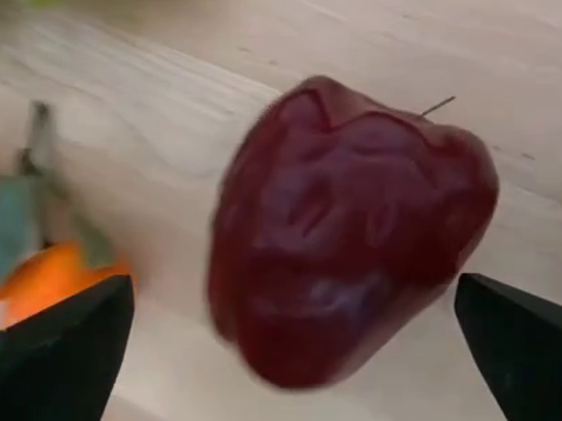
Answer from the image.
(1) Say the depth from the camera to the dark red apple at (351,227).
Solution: approx. 93 millimetres
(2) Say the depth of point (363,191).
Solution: approx. 93 millimetres
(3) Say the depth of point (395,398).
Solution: approx. 161 millimetres
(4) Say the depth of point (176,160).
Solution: approx. 163 millimetres
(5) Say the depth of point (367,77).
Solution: approx. 148 millimetres
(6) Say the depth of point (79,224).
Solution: approx. 156 millimetres
